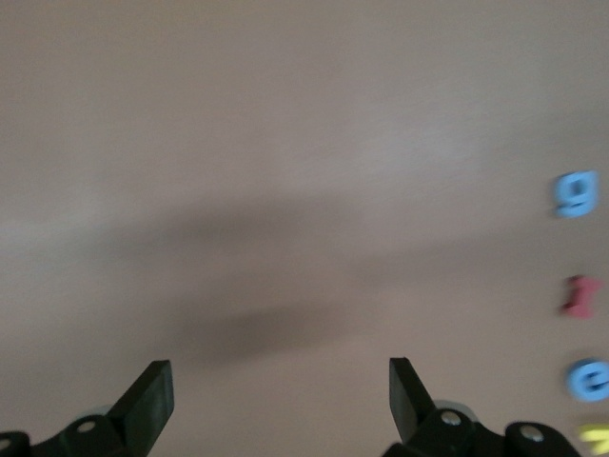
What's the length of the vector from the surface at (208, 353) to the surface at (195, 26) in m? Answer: 0.25 m
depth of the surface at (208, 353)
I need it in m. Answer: 0.30 m
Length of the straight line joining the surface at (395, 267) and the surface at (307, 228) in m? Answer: 0.07 m
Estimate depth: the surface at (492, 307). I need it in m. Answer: 0.29 m
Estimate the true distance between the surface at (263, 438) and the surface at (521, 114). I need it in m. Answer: 0.33 m
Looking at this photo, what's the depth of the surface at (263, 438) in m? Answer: 0.30 m
